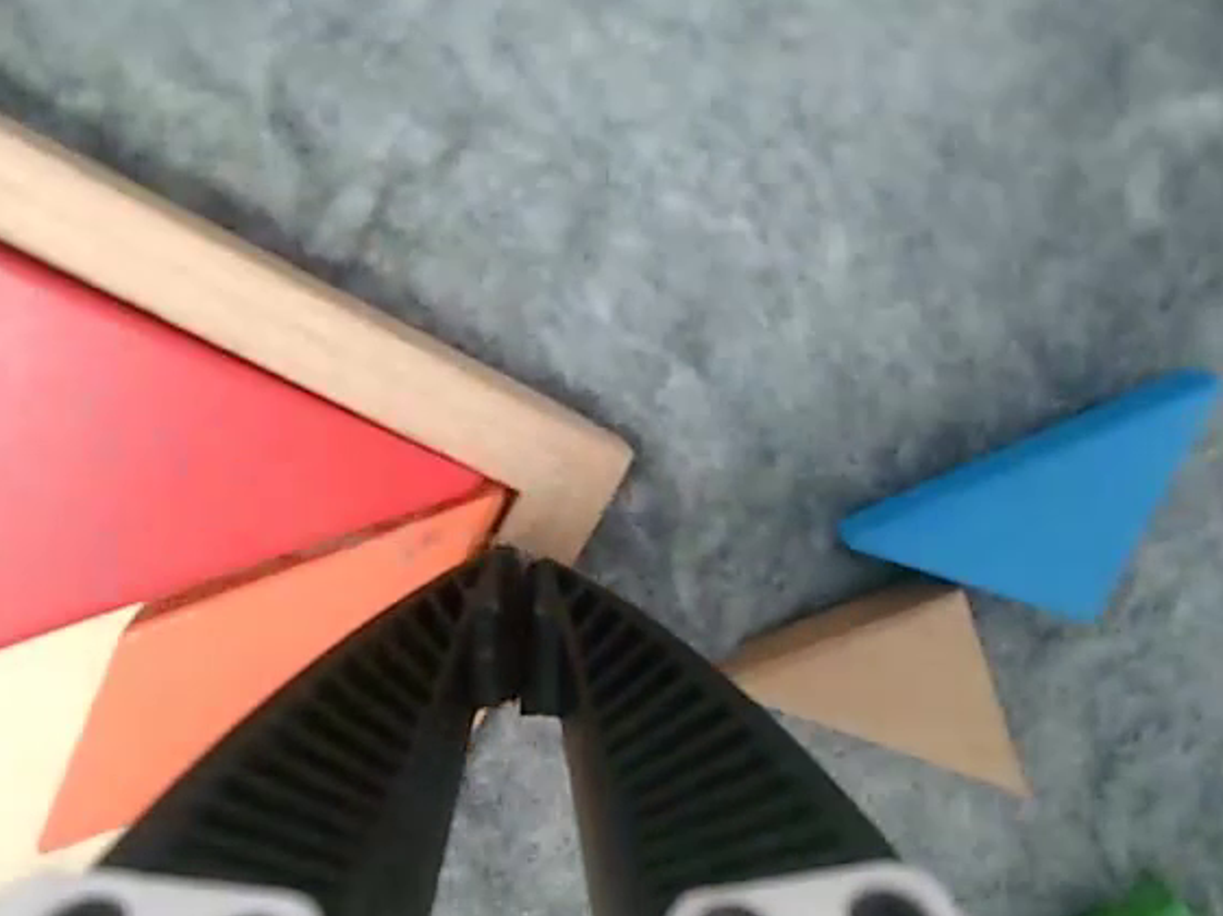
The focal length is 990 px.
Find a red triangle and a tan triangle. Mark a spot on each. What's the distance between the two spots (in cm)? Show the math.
Red triangle: pixel (92, 450), depth ≈ 11.4 cm
Tan triangle: pixel (888, 668), depth ≈ 13.0 cm
Gap across the image ≈ 10.1 cm
Depth gap = 13.0 - 11.4 = 1.6 cm
Straight-line distance = √(gap across the image² + depth gap²) = √(10.1² + 1.6²) = 10.2 cm
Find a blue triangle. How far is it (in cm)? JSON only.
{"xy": [1051, 504], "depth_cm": 12.3}
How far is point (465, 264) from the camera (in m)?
0.119
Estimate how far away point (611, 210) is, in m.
0.118
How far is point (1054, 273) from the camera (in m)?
0.123
